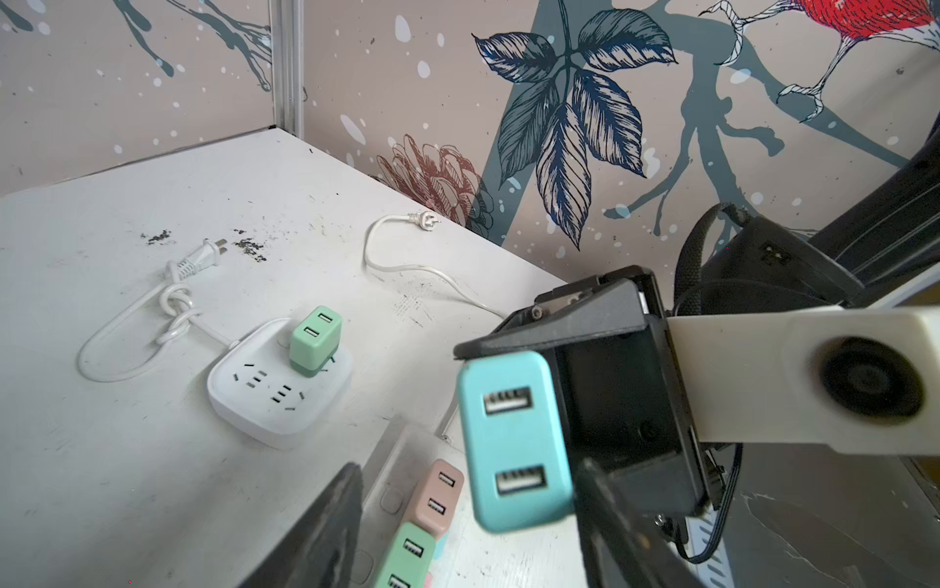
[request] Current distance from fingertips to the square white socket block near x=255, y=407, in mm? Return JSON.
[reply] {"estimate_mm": 252}
